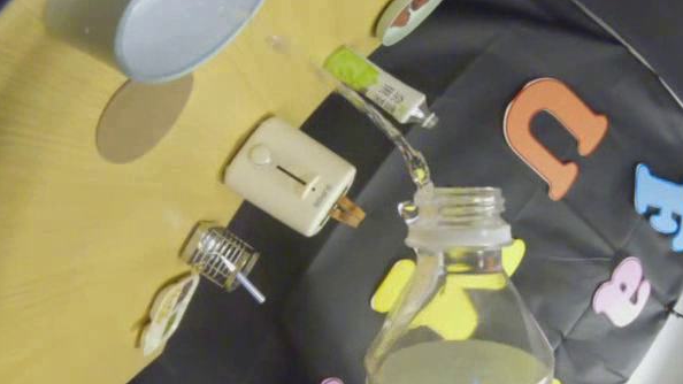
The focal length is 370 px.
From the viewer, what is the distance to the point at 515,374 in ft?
0.26

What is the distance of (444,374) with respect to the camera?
83mm

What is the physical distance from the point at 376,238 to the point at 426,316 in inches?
25.88

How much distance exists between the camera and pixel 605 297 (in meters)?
0.76

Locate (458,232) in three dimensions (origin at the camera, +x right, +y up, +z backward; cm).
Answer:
(3.2, -1.3, -9.9)

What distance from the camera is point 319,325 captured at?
73.8cm

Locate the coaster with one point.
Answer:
(415,6)

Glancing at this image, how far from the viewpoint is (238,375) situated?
0.73 meters

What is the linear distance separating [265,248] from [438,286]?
0.67 metres

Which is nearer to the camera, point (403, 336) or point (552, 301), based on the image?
point (403, 336)

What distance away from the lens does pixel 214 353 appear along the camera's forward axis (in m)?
0.74

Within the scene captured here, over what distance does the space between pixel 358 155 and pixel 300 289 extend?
32.9 cm

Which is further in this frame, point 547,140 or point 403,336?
point 547,140

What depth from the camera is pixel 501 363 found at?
8.1cm

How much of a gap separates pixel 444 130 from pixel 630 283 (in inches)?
28.48

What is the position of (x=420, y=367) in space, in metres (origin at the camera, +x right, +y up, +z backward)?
(0.019, -0.054, -0.088)

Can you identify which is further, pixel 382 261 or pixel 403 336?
pixel 382 261

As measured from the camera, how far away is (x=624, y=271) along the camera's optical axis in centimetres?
76.6
